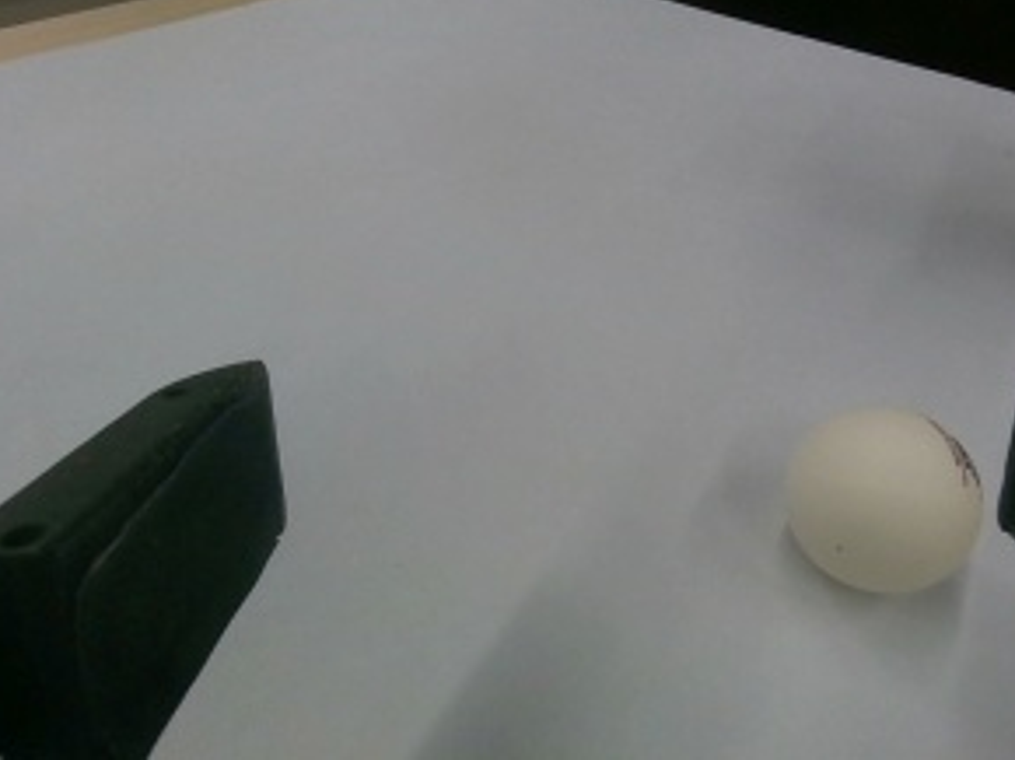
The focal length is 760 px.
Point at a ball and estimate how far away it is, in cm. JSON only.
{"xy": [880, 499], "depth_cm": 15.1}
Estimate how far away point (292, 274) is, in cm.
24.0
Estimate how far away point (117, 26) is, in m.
0.439
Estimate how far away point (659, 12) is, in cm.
46.9
